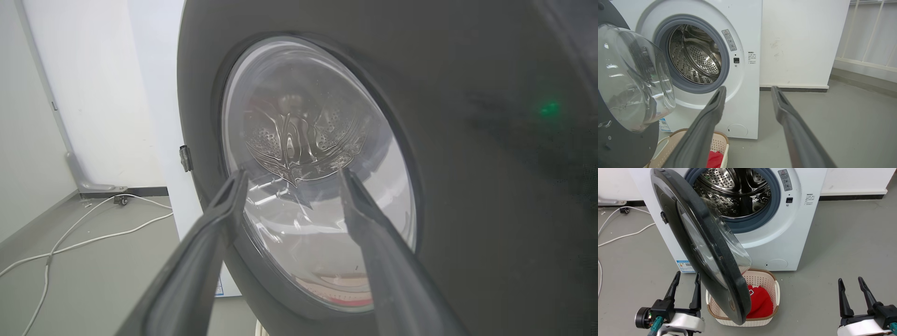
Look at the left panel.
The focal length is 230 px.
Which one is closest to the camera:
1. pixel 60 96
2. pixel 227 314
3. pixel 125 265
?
pixel 227 314

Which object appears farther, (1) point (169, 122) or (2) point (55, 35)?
(2) point (55, 35)

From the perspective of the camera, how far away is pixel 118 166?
1049 millimetres

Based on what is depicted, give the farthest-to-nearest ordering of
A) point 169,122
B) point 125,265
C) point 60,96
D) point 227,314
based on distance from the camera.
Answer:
point 60,96 → point 125,265 → point 227,314 → point 169,122

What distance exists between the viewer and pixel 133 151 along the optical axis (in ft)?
3.363

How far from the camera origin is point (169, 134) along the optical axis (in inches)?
16.65

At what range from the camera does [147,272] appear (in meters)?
0.723

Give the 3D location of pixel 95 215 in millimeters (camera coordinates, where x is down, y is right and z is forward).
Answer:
(241, -897, 989)

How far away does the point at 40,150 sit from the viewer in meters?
0.865

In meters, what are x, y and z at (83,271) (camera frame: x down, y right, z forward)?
(0.366, -0.705, 0.720)

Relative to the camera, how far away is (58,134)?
944mm

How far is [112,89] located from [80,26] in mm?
238

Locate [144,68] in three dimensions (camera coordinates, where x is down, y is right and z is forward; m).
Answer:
(-0.156, -0.256, 0.377)

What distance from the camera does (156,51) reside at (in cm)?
36.9

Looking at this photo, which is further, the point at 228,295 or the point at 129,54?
the point at 129,54

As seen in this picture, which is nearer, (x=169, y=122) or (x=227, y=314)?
(x=169, y=122)

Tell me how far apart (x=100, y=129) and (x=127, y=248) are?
541 mm

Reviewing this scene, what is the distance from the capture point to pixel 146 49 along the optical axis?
0.366m

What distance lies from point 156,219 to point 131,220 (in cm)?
11.3

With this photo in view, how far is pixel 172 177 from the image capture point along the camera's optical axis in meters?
0.460

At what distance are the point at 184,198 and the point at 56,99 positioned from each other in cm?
94.1

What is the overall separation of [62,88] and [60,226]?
0.575m

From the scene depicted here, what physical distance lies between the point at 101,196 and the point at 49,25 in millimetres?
741
